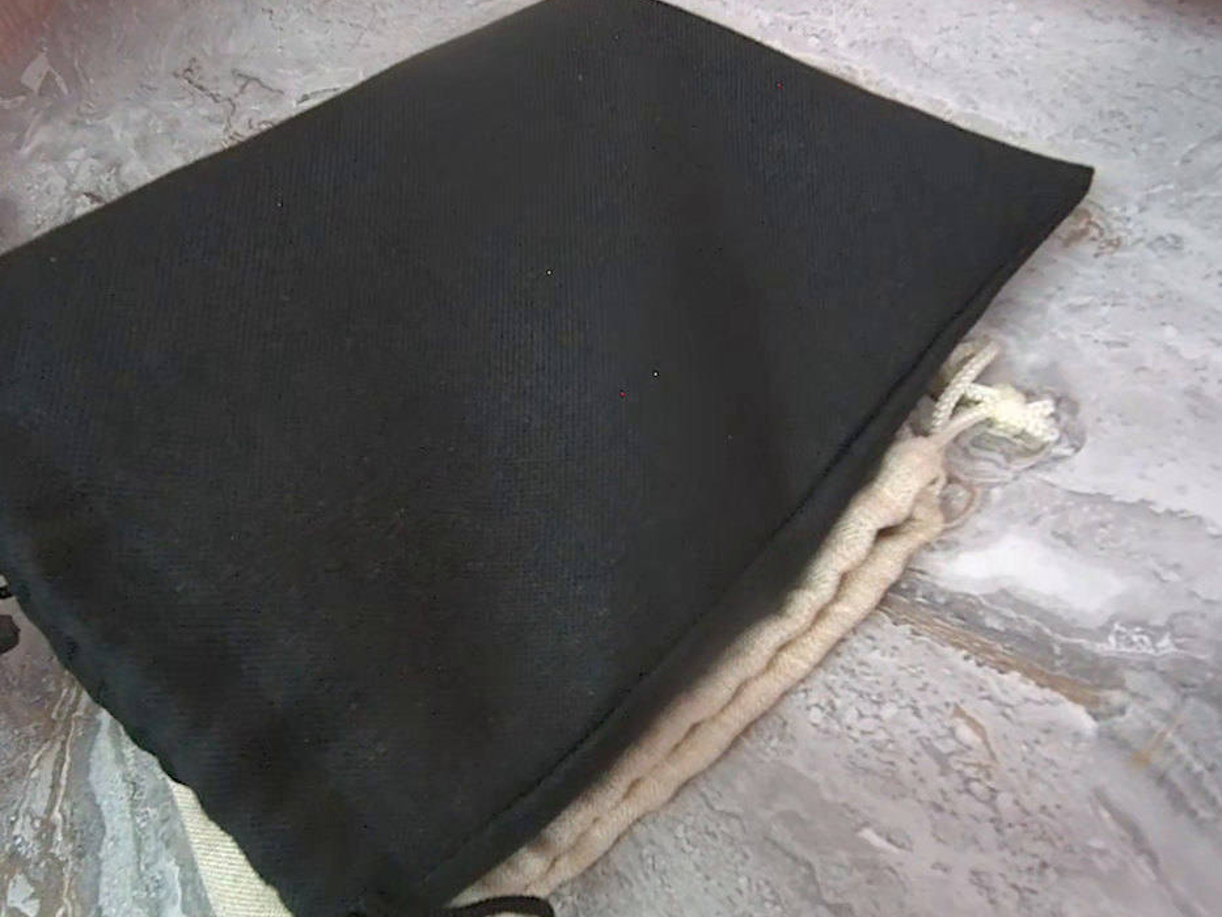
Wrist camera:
Query: Suppose a robot must pull the black pouch, not push it, so it ends up further off-centre in the image. Which side of the black pouch should the gripper hold, right or left?
Result: left
Query: Where should a highlight box go to cover the black pouch, left or right?
Result: left
